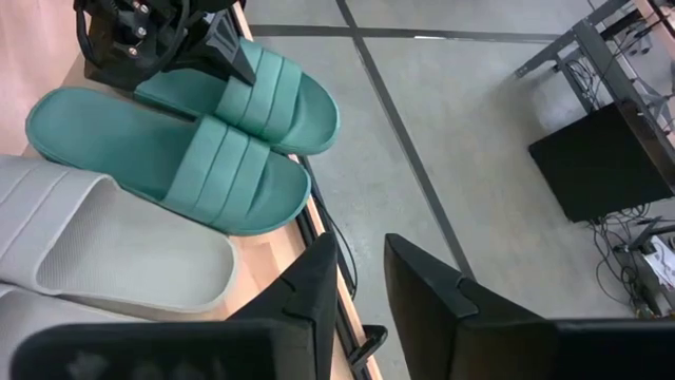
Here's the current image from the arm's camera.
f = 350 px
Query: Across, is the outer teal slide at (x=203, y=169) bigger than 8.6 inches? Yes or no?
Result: no
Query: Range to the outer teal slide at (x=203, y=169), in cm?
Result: 31.9 centimeters
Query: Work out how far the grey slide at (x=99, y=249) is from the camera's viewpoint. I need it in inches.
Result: 11.3 inches
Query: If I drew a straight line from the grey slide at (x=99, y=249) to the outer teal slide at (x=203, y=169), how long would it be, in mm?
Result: 108 millimeters
